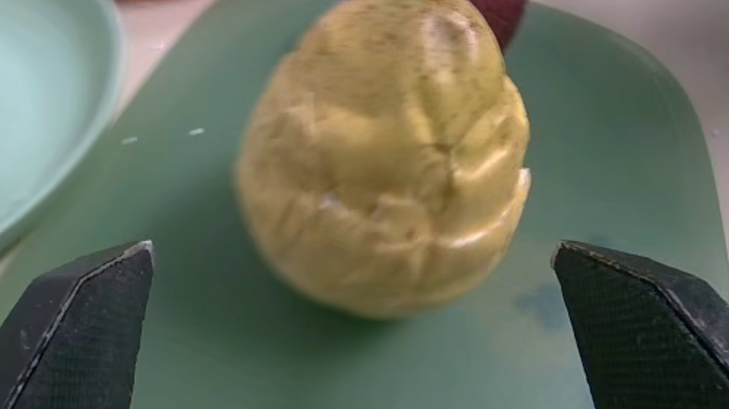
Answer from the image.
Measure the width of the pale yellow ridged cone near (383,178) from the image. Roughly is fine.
Maybe 6 centimeters.
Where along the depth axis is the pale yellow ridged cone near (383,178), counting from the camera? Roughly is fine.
11 centimeters.
